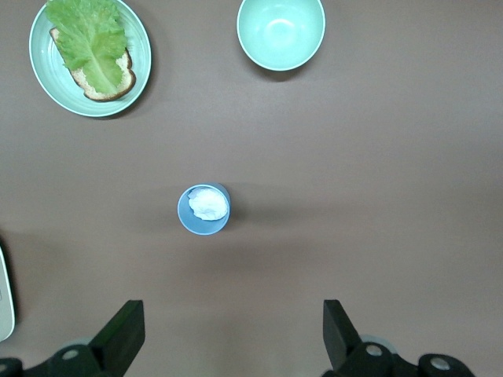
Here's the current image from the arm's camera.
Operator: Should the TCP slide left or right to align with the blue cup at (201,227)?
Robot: left
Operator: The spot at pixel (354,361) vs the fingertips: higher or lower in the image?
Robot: lower
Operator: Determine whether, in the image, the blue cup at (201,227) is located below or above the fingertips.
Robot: above
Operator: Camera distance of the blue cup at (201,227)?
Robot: 495 mm
